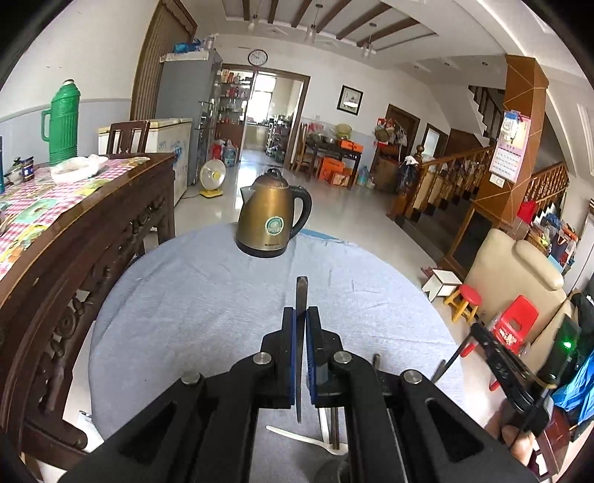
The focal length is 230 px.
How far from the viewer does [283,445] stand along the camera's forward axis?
0.819ft

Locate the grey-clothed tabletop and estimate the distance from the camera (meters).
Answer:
[192, 297], 0.455 meters

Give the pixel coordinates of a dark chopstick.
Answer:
(301, 297)

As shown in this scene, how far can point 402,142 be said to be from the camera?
13.921 ft

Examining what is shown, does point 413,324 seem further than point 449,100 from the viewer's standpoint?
No

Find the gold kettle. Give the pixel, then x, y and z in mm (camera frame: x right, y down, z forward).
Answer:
(272, 219), at (-66, -92, 589)

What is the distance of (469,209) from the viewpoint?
1900mm

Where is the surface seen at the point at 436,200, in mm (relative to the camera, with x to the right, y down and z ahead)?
(2128, -842, 2958)

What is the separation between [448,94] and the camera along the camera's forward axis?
3390 millimetres

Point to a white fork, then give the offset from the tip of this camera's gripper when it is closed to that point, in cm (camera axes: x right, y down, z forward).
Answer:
(297, 436), offset (-0.1, 24.1, 13.5)

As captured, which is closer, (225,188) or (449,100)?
(225,188)

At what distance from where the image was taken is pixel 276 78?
354.8 cm

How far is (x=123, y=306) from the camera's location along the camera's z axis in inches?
14.53

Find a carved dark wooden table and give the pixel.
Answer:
(92, 230)

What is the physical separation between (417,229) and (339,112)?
9.516 feet

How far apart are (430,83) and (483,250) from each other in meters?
4.534

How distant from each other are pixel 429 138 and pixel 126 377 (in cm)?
592.0

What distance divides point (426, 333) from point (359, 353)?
0.228 metres

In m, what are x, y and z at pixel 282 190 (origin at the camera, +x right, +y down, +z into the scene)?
(-0.041, -0.168, 0.581)

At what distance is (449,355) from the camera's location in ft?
1.495

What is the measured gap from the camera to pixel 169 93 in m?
1.979

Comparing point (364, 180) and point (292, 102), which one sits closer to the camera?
point (292, 102)
